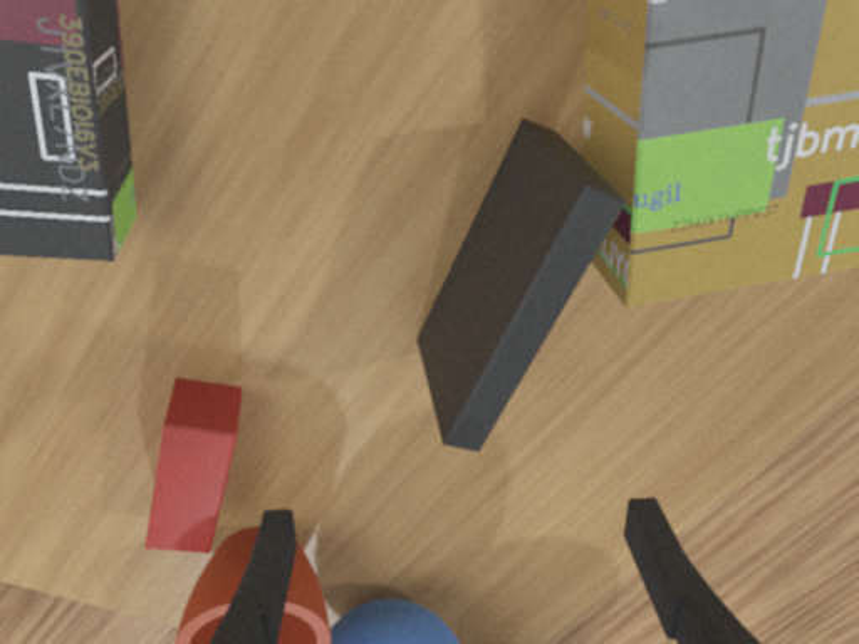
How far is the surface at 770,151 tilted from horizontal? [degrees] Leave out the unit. 0
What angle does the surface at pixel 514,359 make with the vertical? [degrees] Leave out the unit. 90
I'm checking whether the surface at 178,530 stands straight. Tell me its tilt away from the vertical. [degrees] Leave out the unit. 90
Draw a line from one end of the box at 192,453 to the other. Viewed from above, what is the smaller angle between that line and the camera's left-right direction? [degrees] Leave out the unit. 72
